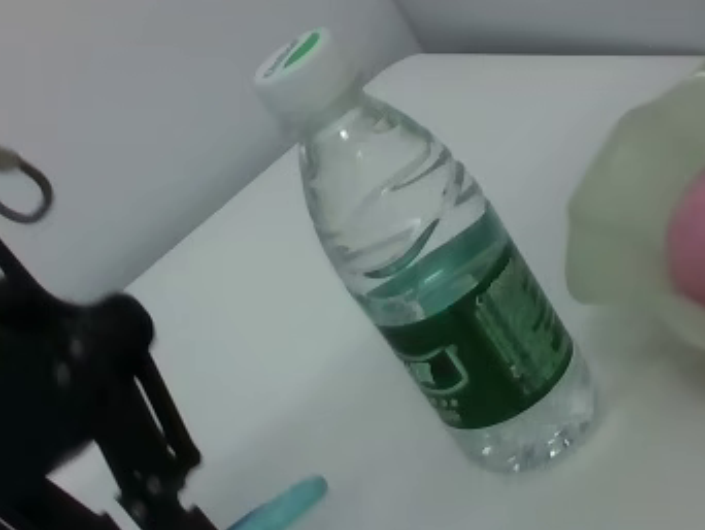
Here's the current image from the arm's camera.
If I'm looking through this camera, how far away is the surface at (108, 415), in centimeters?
33.5 centimeters.
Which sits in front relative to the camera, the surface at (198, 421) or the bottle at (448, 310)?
The bottle at (448, 310).
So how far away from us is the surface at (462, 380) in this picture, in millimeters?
445 millimeters.
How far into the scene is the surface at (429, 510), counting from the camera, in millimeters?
482 millimeters.
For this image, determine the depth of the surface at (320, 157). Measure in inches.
16.7 inches.
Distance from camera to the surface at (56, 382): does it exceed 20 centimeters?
Yes.
